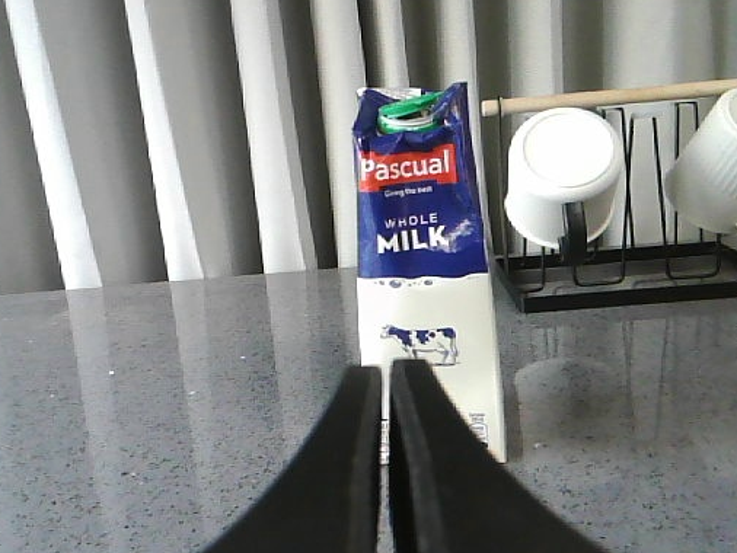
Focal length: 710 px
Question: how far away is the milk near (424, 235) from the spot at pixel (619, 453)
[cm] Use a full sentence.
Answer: The distance separating the spot at pixel (619, 453) and the milk near (424, 235) is roughly 16.1 cm.

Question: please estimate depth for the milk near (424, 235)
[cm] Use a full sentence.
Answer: From where the picture was taken, the milk near (424, 235) is about 35.6 cm away.

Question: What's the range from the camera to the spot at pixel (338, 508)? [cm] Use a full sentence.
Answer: Relative to the camera, the spot at pixel (338, 508) sits at a depth of 7.4 cm.

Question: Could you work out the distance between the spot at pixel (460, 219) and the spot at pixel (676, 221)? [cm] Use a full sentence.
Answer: The straight-line distance between the spot at pixel (460, 219) and the spot at pixel (676, 221) is 37.7 cm.

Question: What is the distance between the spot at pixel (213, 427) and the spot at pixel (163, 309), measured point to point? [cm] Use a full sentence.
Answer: The estimated distance from the spot at pixel (163, 309) to the spot at pixel (213, 427) is 27.1 cm.

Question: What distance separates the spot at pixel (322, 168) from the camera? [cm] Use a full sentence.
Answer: The camera sees the spot at pixel (322, 168) at a depth of 80.1 cm.

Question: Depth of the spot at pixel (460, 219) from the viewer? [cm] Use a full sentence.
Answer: The distance from the camera to the spot at pixel (460, 219) comes out to 35.6 cm.

